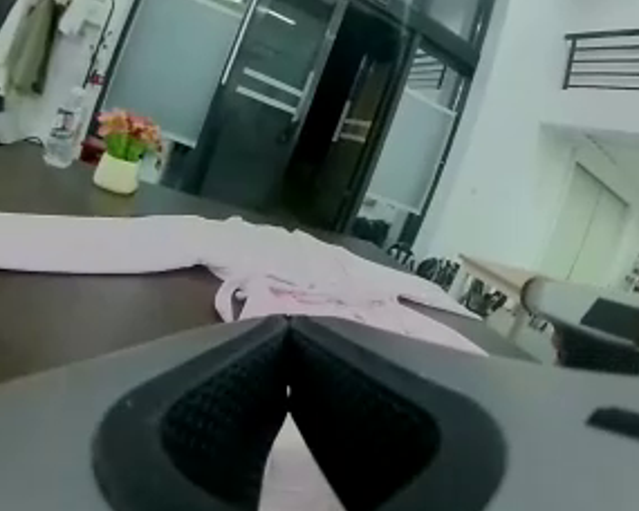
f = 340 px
What's the distance from my viewpoint to the spot at x=541, y=70, in metres? Digits only.

3.4

Can you see whether the spot at x=415, y=36 or the spot at x=559, y=149 is farther from the camera?

spot at x=559, y=149

Calculate the distance from the spot at x=393, y=305 to the spot at x=332, y=30. Use metres. Digits only.

2.8

Range to the spot at x=510, y=321, in metres? Digits only.

3.6

